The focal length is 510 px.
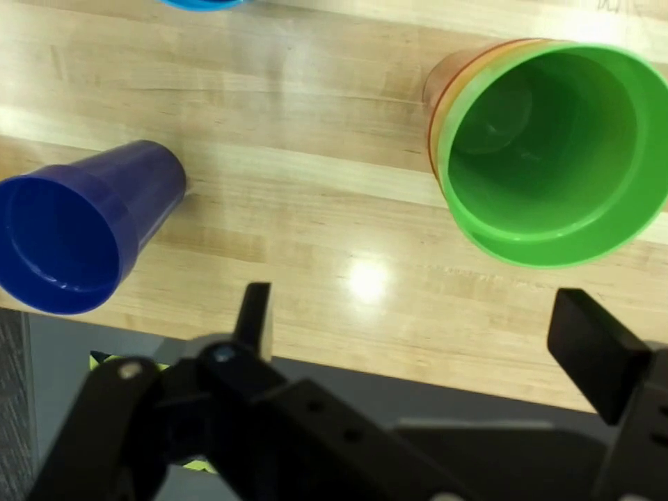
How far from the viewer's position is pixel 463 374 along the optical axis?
1.600 ft

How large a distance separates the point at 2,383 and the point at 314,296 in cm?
183.3

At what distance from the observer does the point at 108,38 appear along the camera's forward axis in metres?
0.387

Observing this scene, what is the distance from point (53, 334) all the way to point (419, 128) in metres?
1.687

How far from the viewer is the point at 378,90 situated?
15.31 inches

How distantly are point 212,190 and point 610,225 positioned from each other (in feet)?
1.009

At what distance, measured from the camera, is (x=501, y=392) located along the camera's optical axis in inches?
19.39

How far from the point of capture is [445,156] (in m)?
0.209

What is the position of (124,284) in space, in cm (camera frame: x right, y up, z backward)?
(-19.6, -3.2, -47.4)

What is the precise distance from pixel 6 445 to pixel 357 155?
7.064 ft

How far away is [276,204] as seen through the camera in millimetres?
432

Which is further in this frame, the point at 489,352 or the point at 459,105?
the point at 489,352

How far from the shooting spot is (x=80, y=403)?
9.7 cm

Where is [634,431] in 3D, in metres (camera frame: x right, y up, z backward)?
(0.050, -0.030, -0.086)

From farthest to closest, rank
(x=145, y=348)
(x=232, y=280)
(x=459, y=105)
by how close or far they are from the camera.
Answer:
1. (x=145, y=348)
2. (x=232, y=280)
3. (x=459, y=105)

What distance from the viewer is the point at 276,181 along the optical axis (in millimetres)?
424

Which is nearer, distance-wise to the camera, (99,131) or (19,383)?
(99,131)

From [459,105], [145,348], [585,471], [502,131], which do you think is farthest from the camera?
[145,348]

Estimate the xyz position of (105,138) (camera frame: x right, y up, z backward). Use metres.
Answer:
(-0.190, 0.093, -0.419)

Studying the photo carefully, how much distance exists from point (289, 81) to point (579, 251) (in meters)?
0.255

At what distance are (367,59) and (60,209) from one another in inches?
9.65

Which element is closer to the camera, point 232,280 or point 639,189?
point 639,189

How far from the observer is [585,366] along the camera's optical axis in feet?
0.466
